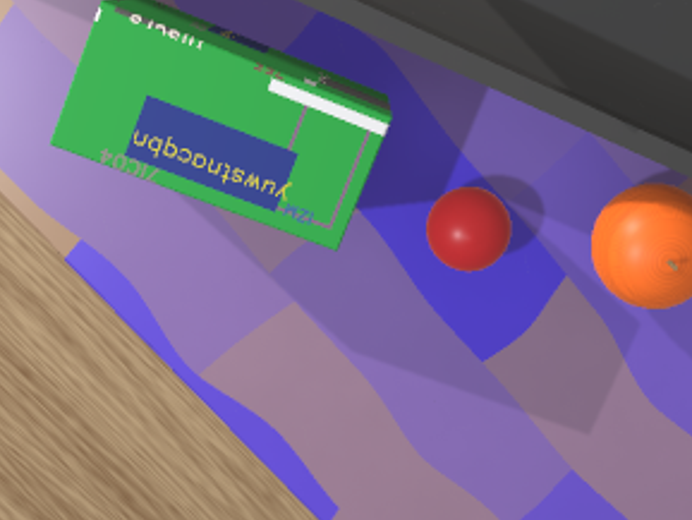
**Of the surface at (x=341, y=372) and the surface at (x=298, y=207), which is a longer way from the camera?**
The surface at (x=341, y=372)

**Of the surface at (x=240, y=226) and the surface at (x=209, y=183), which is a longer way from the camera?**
The surface at (x=240, y=226)

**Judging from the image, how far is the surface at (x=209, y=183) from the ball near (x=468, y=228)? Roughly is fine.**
13 centimeters

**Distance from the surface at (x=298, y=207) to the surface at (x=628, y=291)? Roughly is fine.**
17 centimeters

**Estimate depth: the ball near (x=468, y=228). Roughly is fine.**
53 centimeters

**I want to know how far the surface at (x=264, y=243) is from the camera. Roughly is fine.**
58 centimeters

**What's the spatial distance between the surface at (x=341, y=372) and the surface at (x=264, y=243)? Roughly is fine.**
8 centimeters

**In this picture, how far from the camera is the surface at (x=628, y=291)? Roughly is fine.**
53 centimeters

